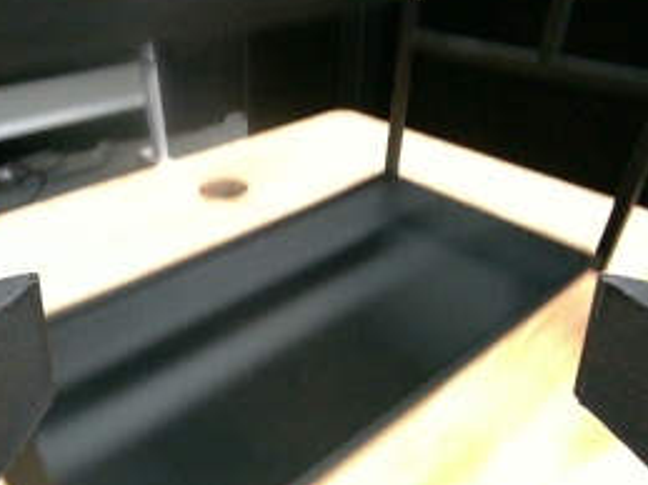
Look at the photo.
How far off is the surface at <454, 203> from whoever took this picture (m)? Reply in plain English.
0.537 m, roughly.
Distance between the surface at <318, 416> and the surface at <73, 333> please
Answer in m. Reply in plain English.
Around 0.173 m.
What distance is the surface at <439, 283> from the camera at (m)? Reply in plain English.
The depth is 0.421 m.
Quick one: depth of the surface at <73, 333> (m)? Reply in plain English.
Its depth is about 0.344 m.
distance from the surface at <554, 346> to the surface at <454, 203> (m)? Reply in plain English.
Just about 0.196 m.
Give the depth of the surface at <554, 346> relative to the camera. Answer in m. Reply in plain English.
I'd estimate 0.374 m.
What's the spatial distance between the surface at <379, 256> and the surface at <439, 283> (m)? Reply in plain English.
Somewhere around 0.053 m.
